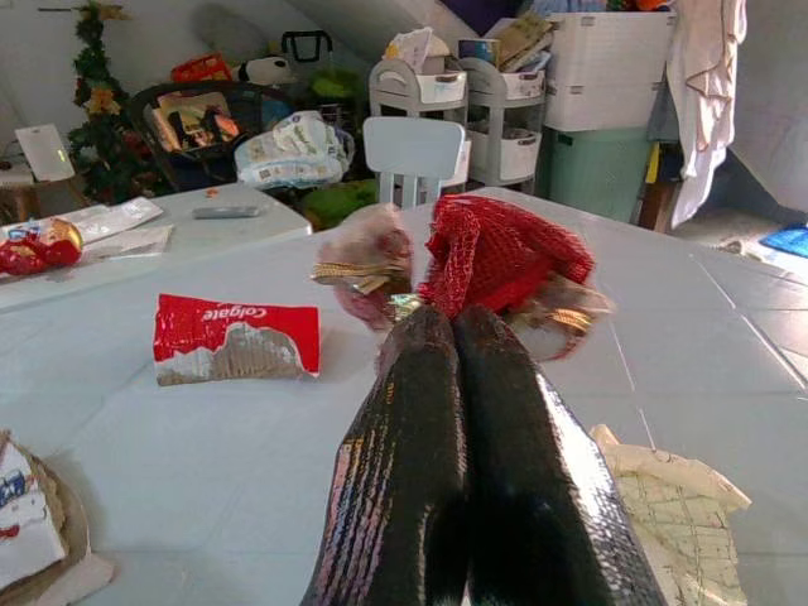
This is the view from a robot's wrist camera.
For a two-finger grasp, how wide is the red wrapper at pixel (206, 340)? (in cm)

The red wrapper at pixel (206, 340) measures 5.0 cm across.

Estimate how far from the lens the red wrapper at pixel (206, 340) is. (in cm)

The red wrapper at pixel (206, 340) has a depth from the camera of 34.7 cm.

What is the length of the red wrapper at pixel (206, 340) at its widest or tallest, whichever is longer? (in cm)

Lengthwise, the red wrapper at pixel (206, 340) comes in at around 11.0 cm.

